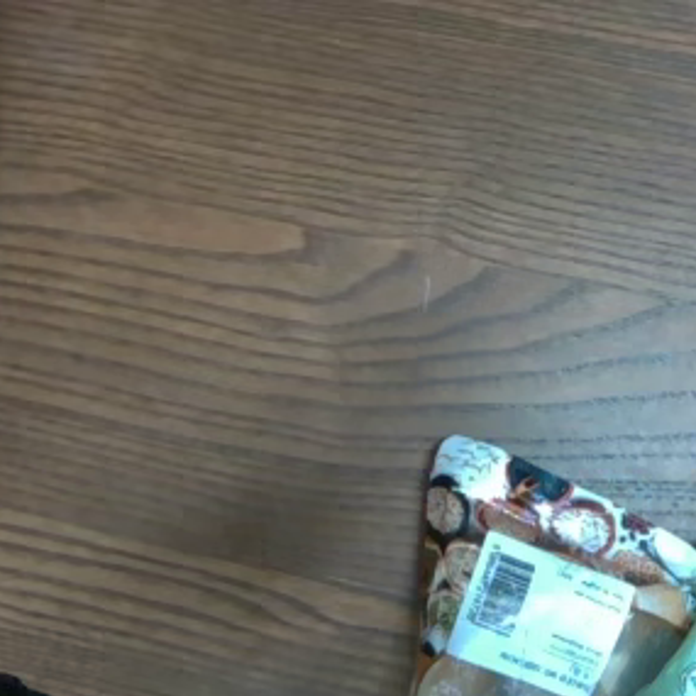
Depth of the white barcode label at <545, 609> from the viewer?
240 millimeters

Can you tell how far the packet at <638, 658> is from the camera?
241 millimeters

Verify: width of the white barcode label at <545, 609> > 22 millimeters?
Yes

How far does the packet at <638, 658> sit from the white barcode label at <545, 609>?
32 millimeters

